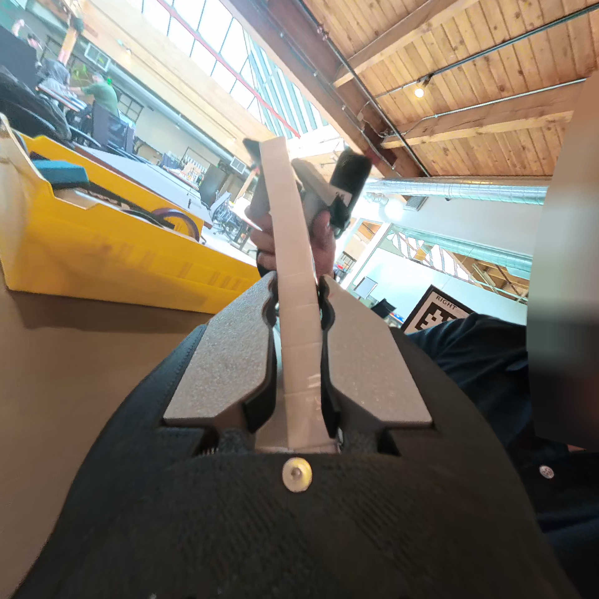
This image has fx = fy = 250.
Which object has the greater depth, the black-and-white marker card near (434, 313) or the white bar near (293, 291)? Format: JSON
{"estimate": "black-and-white marker card"}
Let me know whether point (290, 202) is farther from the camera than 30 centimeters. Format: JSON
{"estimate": false}
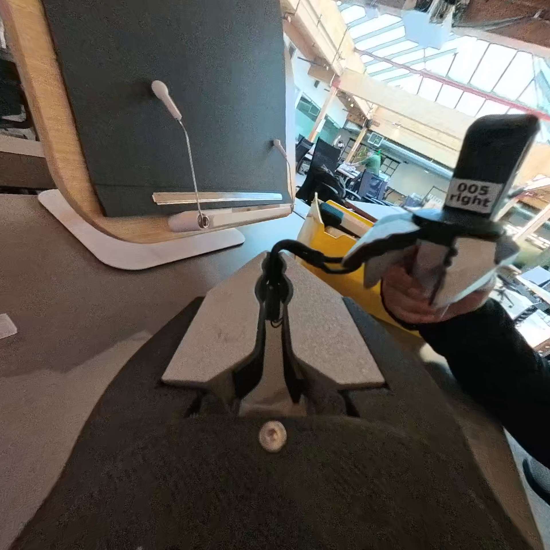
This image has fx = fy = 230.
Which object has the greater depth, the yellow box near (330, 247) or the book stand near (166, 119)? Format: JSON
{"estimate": "yellow box"}
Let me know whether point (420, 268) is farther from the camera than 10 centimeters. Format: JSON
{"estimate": true}
